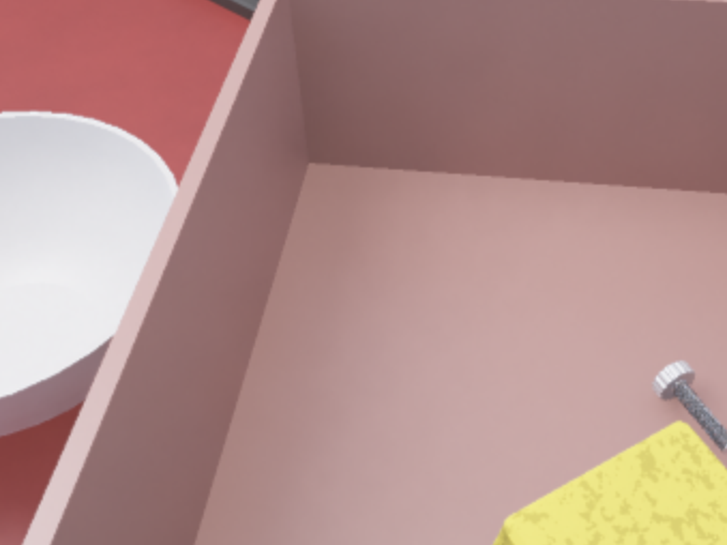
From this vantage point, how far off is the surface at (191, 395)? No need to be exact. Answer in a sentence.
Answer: Looking through the camera, the surface at (191, 395) is about 35 centimetres away.
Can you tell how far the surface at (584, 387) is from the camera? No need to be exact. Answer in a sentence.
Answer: From the look of it, the surface at (584, 387) is 41 centimetres from the camera.
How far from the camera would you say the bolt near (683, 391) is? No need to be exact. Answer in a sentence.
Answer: From the lens, the bolt near (683, 391) is about 39 centimetres away.
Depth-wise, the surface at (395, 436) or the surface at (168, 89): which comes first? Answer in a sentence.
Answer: From the camera's viewpoint, the closer of the surface at (395, 436) and the surface at (168, 89) is the surface at (395, 436).
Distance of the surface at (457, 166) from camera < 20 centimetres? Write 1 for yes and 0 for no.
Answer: 0
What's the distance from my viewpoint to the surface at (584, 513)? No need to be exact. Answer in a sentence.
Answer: The camera sees the surface at (584, 513) at a depth of 26 centimetres.
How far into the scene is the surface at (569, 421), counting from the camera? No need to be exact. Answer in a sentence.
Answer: In this image, the depth of the surface at (569, 421) is roughly 40 centimetres.
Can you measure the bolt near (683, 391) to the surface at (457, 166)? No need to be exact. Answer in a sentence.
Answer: The real-world distance between the bolt near (683, 391) and the surface at (457, 166) is approximately 18 centimetres.
